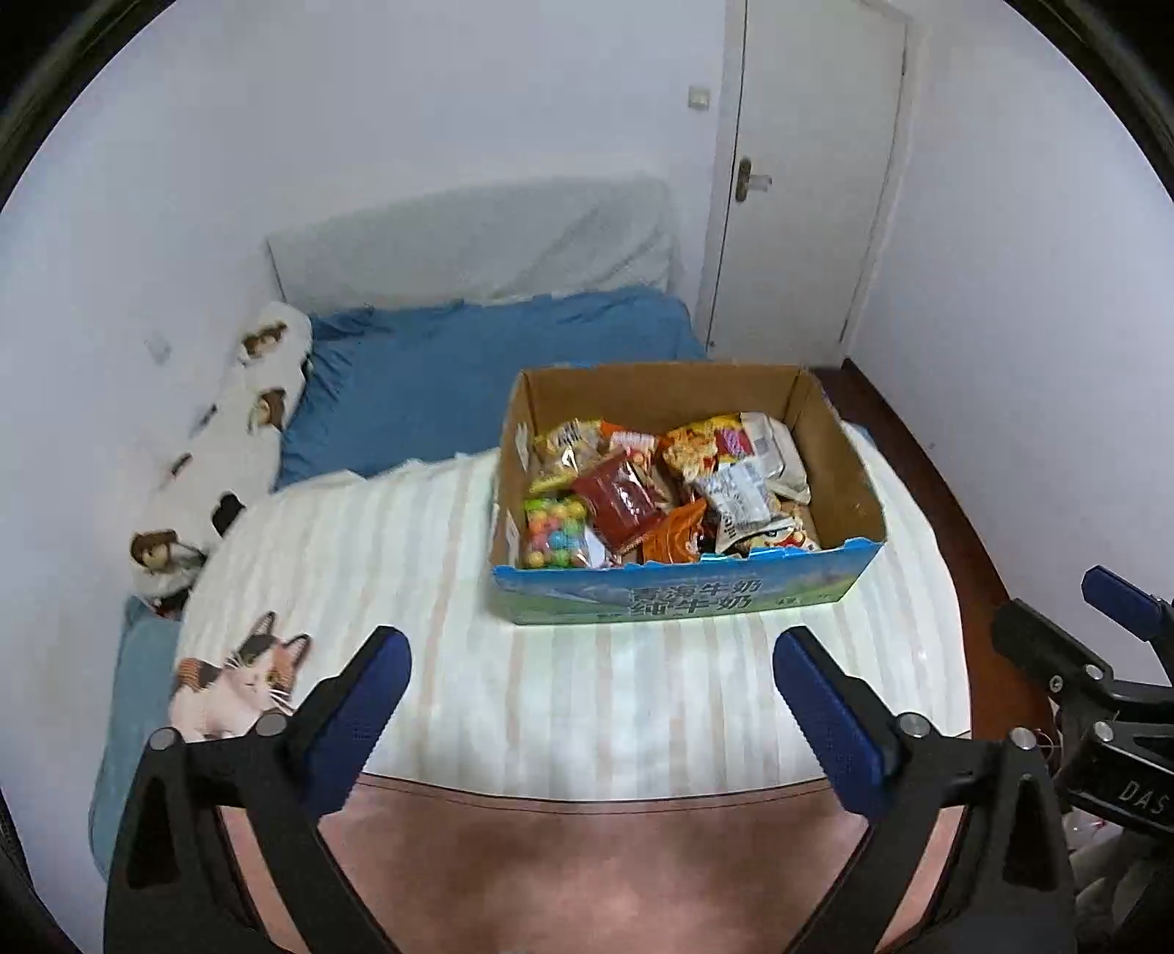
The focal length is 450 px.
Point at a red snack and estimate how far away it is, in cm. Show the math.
Pixel: (625, 511)
Opposite edges: (597, 466), (639, 540)
Size in pixels = sqrt((639 - 597)^2 + (540 - 466)^2) = 85 px
True size ≈ 8.4 cm
Depth = focal length * true size / size in pixels = 450 * 8.4 / 85 = 44.5 cm
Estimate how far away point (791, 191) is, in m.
1.39
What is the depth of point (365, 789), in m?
0.31
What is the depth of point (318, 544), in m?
0.45
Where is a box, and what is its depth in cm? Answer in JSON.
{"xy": [654, 398], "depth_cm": 51.1}
